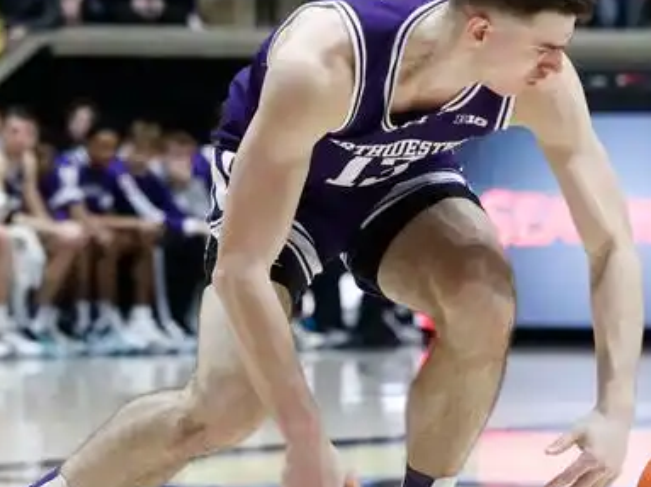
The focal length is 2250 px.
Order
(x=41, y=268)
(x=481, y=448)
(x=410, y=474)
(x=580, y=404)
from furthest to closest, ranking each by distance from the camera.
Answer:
(x=41, y=268)
(x=580, y=404)
(x=481, y=448)
(x=410, y=474)

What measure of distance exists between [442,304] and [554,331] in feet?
40.1

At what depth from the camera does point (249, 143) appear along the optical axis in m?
4.33

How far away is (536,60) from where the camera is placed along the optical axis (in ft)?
14.7

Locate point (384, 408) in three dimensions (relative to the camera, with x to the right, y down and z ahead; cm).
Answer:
(29, 81, 1109)

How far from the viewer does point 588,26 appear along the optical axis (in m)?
19.2

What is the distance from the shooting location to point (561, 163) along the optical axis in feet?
16.0

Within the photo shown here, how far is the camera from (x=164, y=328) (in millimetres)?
17857

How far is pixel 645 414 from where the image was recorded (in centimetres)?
1056

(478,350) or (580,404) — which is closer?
(478,350)

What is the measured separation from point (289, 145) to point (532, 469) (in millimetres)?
4258

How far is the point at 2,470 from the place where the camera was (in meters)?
8.09

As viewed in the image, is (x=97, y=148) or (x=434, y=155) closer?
(x=434, y=155)

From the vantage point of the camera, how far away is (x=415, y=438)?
5.11 m

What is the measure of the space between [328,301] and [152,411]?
13076mm

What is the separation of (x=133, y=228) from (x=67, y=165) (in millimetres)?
826

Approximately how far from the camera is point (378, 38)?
464 cm

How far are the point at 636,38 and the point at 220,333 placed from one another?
1454 centimetres

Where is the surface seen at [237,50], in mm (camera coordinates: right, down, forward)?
(-756, -1659, 19318)

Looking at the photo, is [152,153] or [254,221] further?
[152,153]

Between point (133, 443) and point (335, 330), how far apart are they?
515 inches

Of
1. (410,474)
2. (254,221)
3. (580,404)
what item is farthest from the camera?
(580,404)

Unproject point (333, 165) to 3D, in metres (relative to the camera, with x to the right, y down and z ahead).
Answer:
(0.02, -0.17, 4.96)
